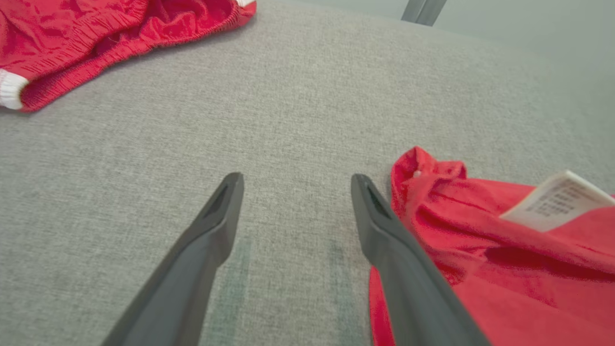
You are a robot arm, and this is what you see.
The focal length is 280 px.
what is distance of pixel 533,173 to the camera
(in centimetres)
20 cm

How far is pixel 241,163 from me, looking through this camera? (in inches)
6 in

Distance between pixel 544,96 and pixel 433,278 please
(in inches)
12 in

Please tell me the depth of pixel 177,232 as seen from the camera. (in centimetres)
14 cm

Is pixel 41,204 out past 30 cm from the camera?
no

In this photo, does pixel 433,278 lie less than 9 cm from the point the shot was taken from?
yes

